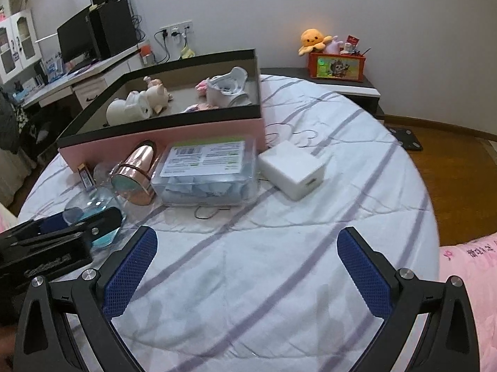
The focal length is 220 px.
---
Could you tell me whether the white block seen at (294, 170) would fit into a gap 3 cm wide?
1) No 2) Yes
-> 1
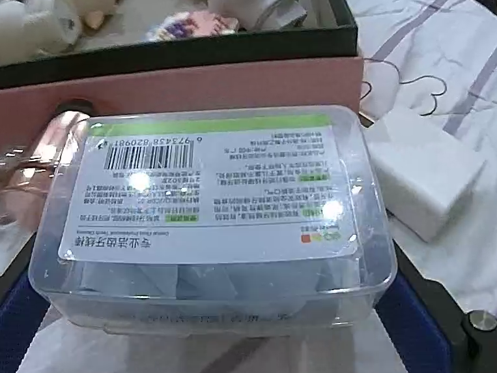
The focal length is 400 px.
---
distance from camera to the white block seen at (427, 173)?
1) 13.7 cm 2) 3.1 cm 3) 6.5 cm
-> 1
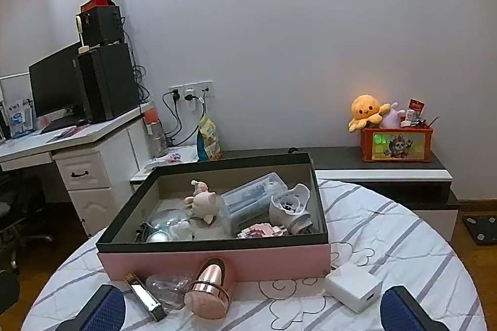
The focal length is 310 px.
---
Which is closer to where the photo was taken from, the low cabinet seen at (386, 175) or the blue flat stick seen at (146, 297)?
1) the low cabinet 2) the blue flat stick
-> 2
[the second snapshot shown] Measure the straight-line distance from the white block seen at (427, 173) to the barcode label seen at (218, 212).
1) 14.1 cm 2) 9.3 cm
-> 2
